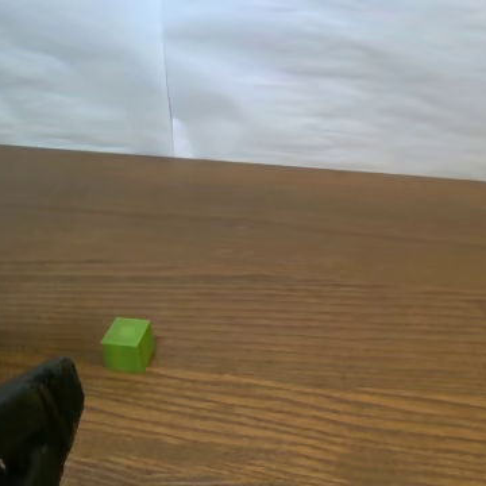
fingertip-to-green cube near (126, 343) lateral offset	Left 11.8 centimeters
